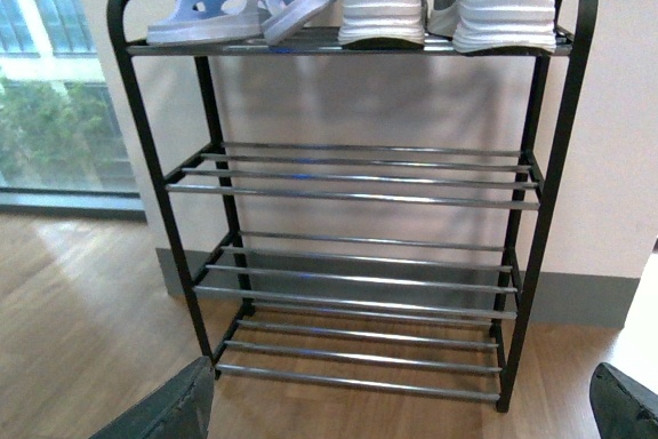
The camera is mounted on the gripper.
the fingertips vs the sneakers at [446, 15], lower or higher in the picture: Lower.
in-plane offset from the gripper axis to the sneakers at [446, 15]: Right by 2.7 inches and up by 2.6 inches.
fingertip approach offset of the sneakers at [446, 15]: 17.1 inches.
